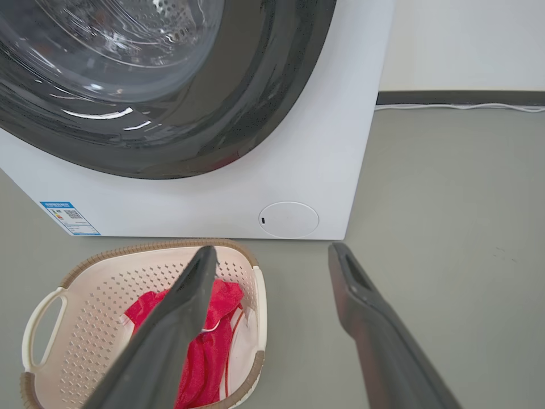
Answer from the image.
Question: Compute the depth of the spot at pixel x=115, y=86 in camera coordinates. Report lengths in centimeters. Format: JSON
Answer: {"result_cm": 38}

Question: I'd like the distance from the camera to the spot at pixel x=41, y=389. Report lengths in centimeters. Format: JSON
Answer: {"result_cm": 33}

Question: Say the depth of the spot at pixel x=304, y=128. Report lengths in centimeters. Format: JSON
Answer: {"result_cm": 40}

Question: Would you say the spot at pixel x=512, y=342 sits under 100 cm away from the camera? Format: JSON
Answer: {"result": true}

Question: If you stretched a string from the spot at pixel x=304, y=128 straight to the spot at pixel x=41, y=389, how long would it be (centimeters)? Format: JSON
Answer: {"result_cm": 50}

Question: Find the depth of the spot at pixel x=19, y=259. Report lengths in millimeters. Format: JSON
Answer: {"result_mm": 601}

